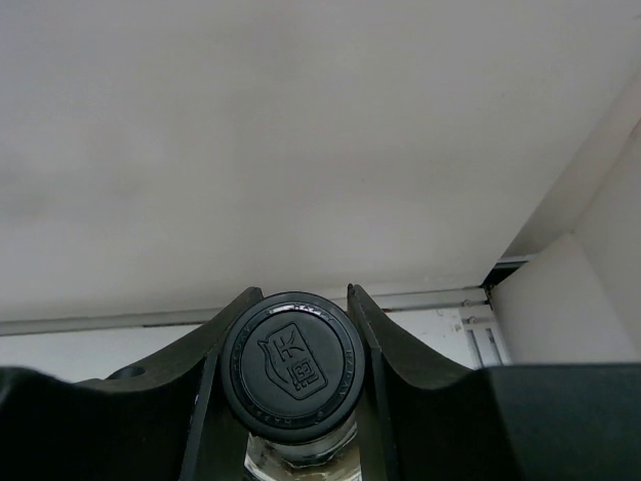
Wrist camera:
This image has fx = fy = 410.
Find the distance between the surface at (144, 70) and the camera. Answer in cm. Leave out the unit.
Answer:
31.1
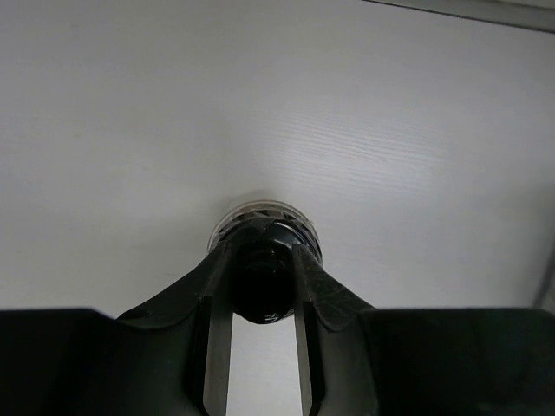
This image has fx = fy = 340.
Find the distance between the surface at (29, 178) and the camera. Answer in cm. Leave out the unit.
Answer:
29.4
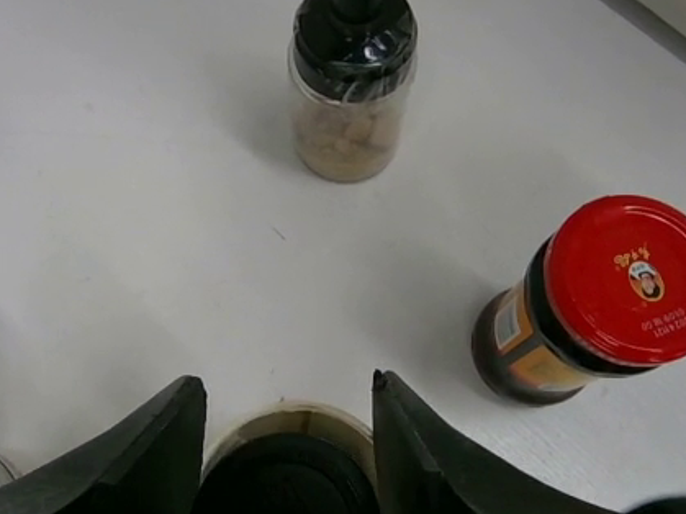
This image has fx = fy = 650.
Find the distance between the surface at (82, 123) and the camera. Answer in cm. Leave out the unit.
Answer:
40.4
